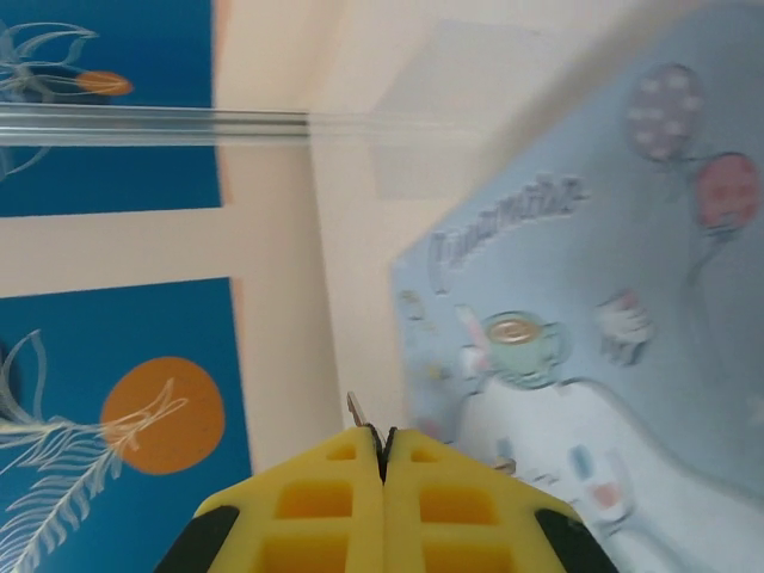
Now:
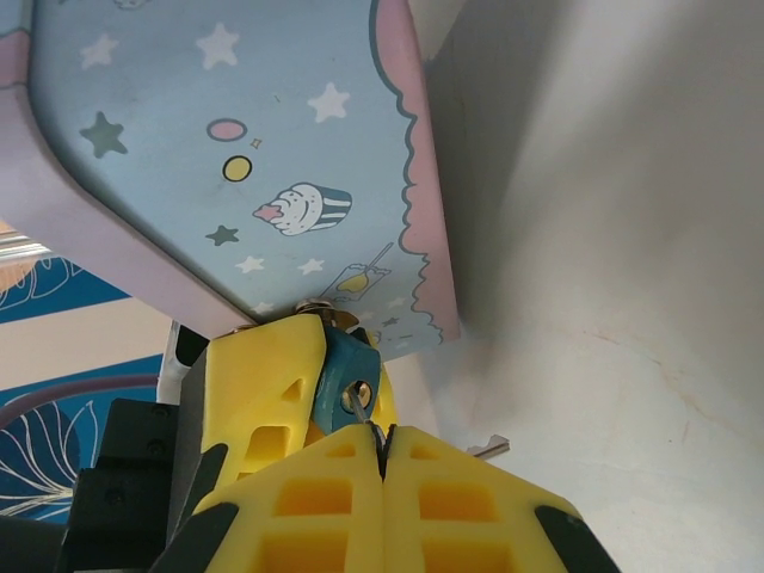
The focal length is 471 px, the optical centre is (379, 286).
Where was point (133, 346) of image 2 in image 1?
[87, 273]
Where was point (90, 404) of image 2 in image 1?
[34, 334]
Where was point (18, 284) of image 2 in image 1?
out of view
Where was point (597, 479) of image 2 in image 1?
out of view
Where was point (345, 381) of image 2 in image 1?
moved
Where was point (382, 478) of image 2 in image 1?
on the gripper
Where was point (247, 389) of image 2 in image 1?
out of view
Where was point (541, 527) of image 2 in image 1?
on the gripper
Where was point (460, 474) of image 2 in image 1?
on the gripper
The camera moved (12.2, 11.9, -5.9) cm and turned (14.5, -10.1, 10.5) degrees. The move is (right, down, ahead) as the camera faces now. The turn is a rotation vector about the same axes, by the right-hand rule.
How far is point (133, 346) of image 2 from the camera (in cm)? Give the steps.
Match in image 1: (87, 273)
Lens distortion: small
Without the rotation = (87, 273) rotated by (-14.5, 10.1, -10.5) degrees = (196, 434)
Shift in y = 434 - 346 = 88 px
Pixels from centre = 434 - 286 = 148 px
Depth = (focal length * move down - pixels from centre * move ahead) / shift = (471 * 11.9 - 148 * (-5.9)) / 88 = (5604.9 - (-873.2)) / 88 = 6478.1 / 88 = 73.6 cm
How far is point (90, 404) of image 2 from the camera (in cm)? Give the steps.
Match in image 1: (34, 334)
Lens distortion: small
Without the rotation = (34, 334) rotated by (-14.5, 10.1, -10.5) degrees = (153, 503)
Shift in y = 503 - 404 = 99 px
Pixels from centre = 503 - 286 = 217 px
Depth = (focal length * move down - pixels from centre * move ahead) / shift = (471 * 11.9 - 217 * (-5.9)) / 99 = (5604.9 - (-1280.3)) / 99 = 6885.2 / 99 = 69.5 cm
